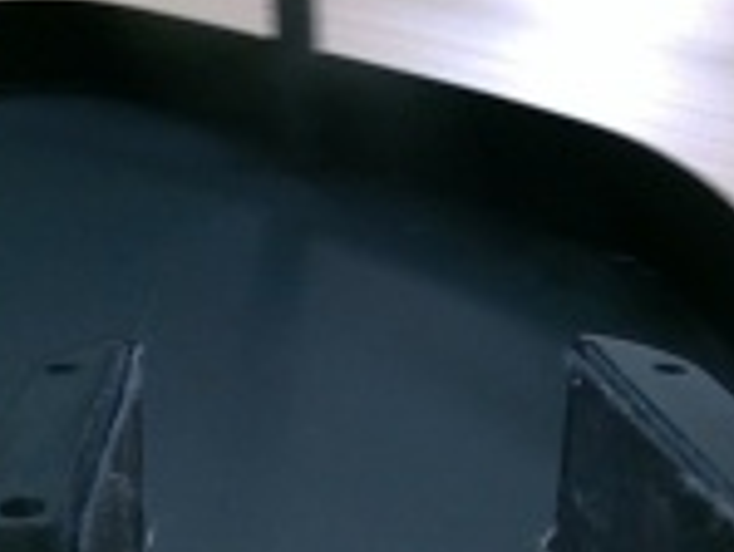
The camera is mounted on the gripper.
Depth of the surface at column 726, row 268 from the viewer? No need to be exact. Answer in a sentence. That's 22 centimeters.
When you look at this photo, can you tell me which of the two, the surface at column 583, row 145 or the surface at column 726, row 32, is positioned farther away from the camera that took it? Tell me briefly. The surface at column 726, row 32.
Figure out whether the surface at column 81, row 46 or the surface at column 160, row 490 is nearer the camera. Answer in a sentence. That would be the surface at column 160, row 490.
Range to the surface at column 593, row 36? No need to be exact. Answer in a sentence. I'd say 37 centimeters.
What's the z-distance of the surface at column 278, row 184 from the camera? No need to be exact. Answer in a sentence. The depth is 29 centimeters.
